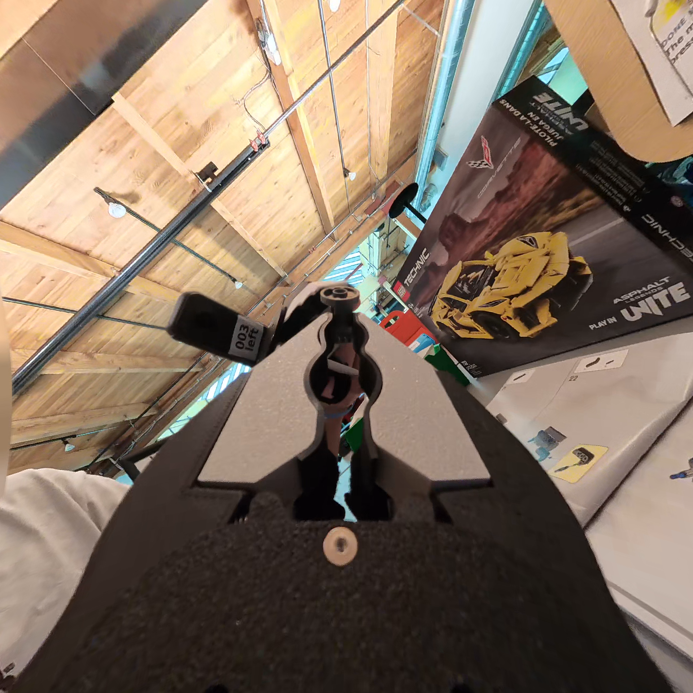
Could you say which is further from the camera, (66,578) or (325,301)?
(66,578)

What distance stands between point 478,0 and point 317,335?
5192mm

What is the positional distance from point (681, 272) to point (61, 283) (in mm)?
3948

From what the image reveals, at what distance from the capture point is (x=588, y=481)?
0.595ft

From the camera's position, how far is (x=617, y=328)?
0.312 metres

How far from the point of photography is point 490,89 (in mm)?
3885

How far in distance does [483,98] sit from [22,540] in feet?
18.601

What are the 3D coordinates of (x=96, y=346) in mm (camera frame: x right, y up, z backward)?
(-3167, -2, -3690)

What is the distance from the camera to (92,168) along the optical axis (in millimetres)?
2240

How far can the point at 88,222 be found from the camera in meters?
2.516

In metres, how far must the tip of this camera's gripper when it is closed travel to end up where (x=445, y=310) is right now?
0.415

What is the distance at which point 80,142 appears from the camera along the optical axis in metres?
2.073

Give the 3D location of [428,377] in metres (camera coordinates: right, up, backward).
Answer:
(0.026, -0.010, -0.093)

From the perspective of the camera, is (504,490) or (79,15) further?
(79,15)

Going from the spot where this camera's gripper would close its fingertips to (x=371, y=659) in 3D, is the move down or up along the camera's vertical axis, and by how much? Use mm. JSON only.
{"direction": "down", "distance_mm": 57}

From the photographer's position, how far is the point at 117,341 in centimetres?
386.0

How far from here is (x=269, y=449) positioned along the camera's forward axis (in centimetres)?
7.0

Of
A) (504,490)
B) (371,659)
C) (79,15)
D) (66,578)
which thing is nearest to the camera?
(371,659)

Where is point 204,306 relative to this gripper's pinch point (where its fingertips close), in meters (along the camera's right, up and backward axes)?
(-0.123, 0.020, -0.103)

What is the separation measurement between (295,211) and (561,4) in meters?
4.780

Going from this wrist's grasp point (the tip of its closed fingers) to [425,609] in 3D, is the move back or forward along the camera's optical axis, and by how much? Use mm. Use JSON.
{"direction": "back", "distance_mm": 110}

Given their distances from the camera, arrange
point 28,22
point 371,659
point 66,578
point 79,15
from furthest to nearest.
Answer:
point 28,22
point 79,15
point 66,578
point 371,659

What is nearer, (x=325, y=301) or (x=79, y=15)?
(x=325, y=301)

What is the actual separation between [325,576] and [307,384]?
0.051 meters

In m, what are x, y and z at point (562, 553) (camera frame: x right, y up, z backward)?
(0.039, -0.037, -0.052)

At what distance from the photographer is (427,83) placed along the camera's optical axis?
4540mm

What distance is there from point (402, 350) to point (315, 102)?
4.201m
